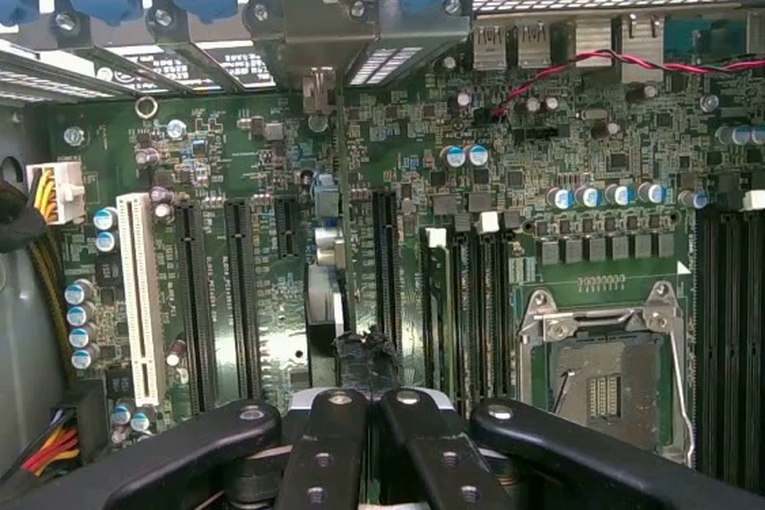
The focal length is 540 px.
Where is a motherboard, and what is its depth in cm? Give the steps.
Location: (261, 238)
Opposite edges: (62, 227), (697, 245)
Apparent size = √((697 - 62)² + (245 - 227)²) = 635 px
Physical size ≈ 27.5 cm
Distance from the camera = focal length × physical size / apparent size = 540 × 27.5 / 635 = 23.4 cm
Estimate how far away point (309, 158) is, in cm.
22.5
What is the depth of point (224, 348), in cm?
22.8
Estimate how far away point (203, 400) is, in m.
0.228
